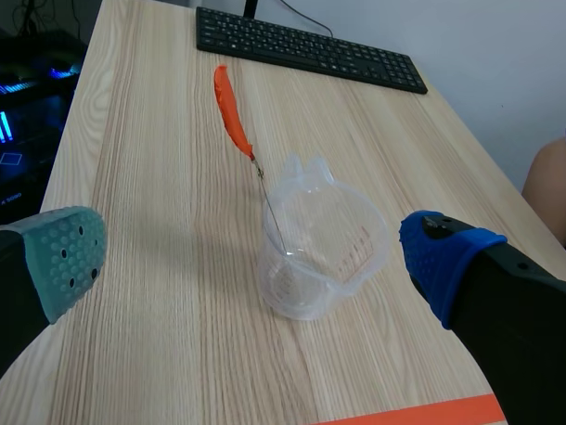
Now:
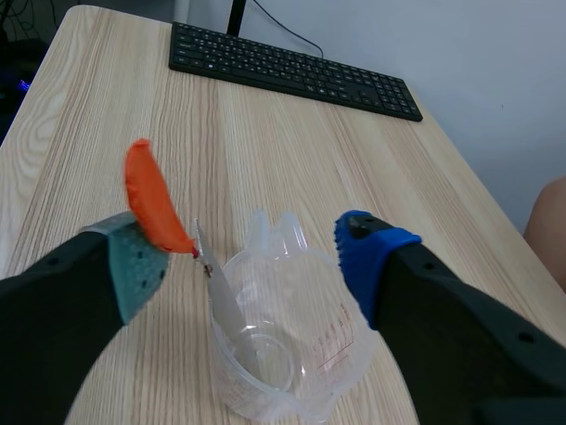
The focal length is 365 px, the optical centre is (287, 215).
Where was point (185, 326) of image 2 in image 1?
[233, 253]
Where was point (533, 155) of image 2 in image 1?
[532, 124]
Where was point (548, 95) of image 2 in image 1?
[546, 65]
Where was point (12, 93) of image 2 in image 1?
[46, 79]
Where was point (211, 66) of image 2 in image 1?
[234, 46]
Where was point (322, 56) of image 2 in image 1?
[332, 35]
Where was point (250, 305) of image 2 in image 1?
[285, 239]
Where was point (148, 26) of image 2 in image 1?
[174, 11]
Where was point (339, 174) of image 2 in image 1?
[353, 139]
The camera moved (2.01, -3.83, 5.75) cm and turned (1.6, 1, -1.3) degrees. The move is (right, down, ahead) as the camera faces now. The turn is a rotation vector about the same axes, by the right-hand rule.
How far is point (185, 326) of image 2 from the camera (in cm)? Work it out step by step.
In image 1: (233, 253)
Lens distortion: small
Without the rotation = (233, 253) rotated by (-1.6, -1, 1.3) degrees = (225, 262)
Disparity in y = 262 - 326 = -64 px
Pixels from centre = 262 - 215 = 47 px
Depth = (focal length · move down - pixels from centre · move ahead) / disparity = (365 · (-3.83) - 47 · 5.75) / (-64) = (-1397.95 - 270.25) / (-64) = -1668.2 / (-64) = 26.1 cm
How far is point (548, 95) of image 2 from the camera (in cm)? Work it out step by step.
In image 1: (546, 65)
Lens distortion: too large to triangulate
Depth by eye ≈ 61.3 cm
